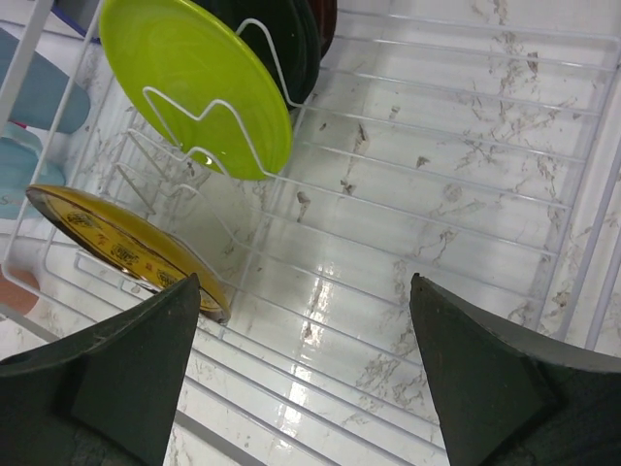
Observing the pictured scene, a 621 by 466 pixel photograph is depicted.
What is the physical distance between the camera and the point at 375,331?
0.268 m

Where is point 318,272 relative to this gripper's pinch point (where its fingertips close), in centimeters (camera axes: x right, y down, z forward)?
(1.0, 0.9, 14.1)

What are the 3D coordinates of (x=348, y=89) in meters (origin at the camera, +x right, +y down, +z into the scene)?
(0.033, -0.116, 0.305)

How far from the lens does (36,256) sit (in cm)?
40.1

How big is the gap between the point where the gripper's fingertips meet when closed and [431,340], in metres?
0.051

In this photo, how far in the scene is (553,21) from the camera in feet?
0.854

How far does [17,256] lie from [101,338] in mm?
423

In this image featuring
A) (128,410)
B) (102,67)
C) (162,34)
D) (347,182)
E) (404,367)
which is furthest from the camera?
(102,67)

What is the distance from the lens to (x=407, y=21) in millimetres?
298

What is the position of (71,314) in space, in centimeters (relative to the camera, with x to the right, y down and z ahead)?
(-23.4, 7.9, 37.1)

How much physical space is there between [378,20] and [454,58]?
0.237 ft

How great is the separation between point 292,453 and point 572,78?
1.068 ft

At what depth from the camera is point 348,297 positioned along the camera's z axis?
279 millimetres

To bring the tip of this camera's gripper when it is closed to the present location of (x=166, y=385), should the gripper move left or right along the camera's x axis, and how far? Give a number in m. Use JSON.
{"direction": "left", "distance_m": 0.041}

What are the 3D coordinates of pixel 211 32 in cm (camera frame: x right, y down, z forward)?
(-5.4, -11.2, 20.9)

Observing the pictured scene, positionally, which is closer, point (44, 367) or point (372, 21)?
point (44, 367)

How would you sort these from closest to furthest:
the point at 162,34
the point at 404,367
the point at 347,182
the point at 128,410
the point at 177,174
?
the point at 128,410 → the point at 162,34 → the point at 404,367 → the point at 347,182 → the point at 177,174

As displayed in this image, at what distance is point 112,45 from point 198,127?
77 millimetres

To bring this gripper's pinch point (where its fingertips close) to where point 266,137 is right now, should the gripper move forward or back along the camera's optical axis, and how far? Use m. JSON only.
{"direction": "forward", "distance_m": 0.109}

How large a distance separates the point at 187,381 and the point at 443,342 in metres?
0.252

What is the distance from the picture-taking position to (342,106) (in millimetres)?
305

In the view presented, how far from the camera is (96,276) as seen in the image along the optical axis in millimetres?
367

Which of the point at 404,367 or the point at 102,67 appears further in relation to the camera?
the point at 102,67

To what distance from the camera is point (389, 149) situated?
0.286 metres

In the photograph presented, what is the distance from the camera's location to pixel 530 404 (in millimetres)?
70

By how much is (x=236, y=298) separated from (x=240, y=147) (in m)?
0.121
